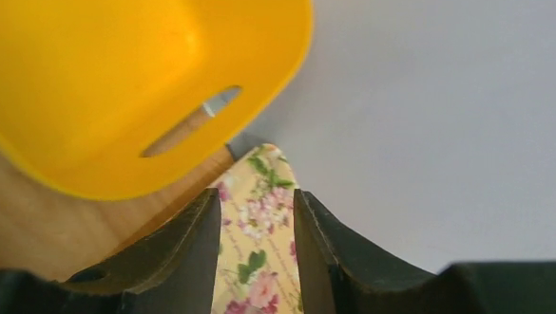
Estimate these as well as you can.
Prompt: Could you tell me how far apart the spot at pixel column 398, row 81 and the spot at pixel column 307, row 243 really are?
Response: 0.182 m

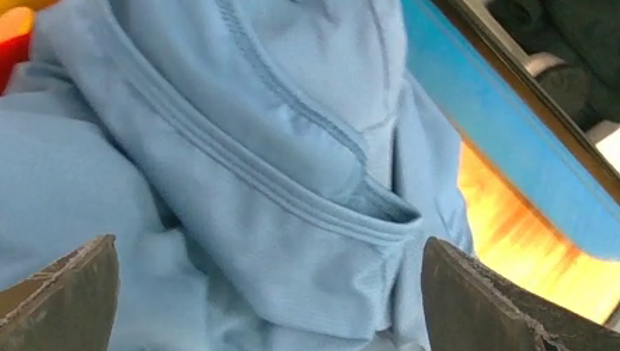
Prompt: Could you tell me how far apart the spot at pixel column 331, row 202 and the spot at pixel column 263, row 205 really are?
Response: 0.025 m

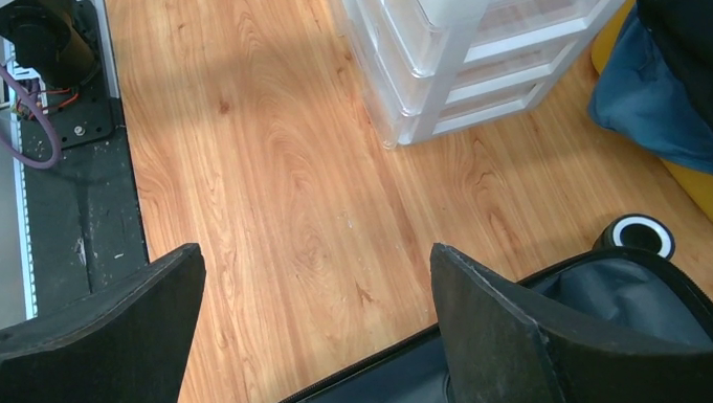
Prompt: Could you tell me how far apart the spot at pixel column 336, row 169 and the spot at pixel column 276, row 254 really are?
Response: 0.113 m

